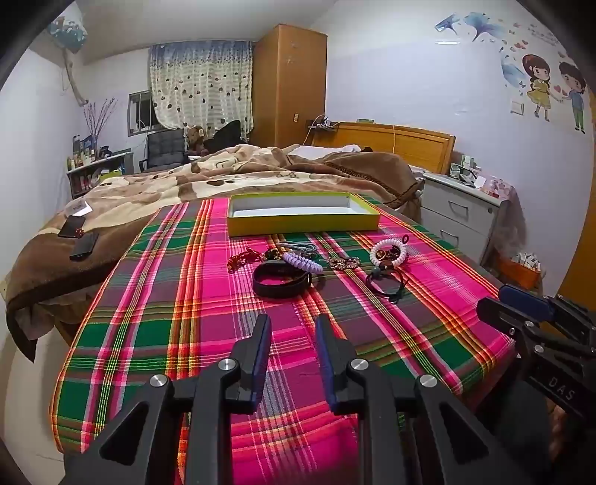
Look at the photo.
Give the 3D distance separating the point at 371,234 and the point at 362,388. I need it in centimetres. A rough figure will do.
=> Roughly 37 centimetres
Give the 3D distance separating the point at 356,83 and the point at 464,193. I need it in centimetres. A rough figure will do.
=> Roughly 154 centimetres
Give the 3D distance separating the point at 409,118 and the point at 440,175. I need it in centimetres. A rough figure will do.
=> Roughly 71 centimetres
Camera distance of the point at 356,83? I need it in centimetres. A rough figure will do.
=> Roughly 155 centimetres
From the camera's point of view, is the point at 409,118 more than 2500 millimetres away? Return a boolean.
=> False
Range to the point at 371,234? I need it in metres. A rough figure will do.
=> Roughly 0.40 metres
